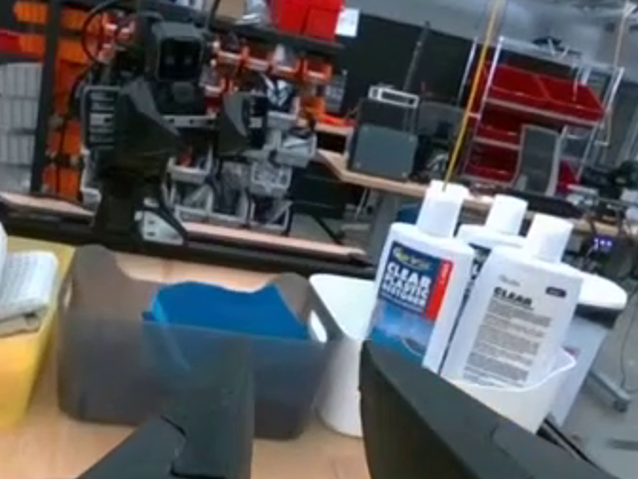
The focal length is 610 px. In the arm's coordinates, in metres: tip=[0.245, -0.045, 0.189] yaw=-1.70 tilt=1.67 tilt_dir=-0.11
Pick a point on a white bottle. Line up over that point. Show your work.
White bottle: pixel (519, 312)
Where the gripper would land: below the picture
Error right in the picture ≈ 0.201 m
Error up in the picture ≈ 0.323 m
Picture right, in the arm's axes = (cos(yaw), sin(yaw)) = (cos(-1.70), sin(-1.70)) = (-0.129, -0.992)
Picture up, in the arm's axes = (-sin(yaw), cos(yaw)) = (0.992, -0.129)
Move = error right * picture right + error up * picture up = 0.201 * (-0.129, -0.992) + 0.323 * (0.992, -0.129) = (0.294, -0.241) m
Target = tip + move = (0.245, -0.045) + (0.294, -0.241) = (0.539, -0.286) m
Length of the move = sqrt(0.294^2 + (-0.241)^2) = 0.380 m
Lined up before moving (within 0.02 m)? 0.380 >= 0.02, so no
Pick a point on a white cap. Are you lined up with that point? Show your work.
White cap: pixel (547, 236)
Where the gripper would land: below the picture
Error right in the picture ≈ 0.210 m
Error up in the picture ≈ 0.334 m
Picture right, in the arm's axes = (cos(yaw), sin(yaw)) = (cos(-1.70), sin(-1.70)) = (-0.129, -0.992)
Picture up, in the arm's axes = (-sin(yaw), cos(yaw)) = (0.992, -0.129)
Move = error right * picture right + error up * picture up = 0.210 * (-0.129, -0.992) + 0.334 * (0.992, -0.129) = (0.304, -0.251) m
Target = tip + move = (0.245, -0.045) + (0.304, -0.251) = (0.549, -0.296) m
Length of the move = sqrt(0.304^2 + (-0.251)^2) = 0.394 m
Lined up (within 0.02 m)? 0.394 >= 0.02, so no
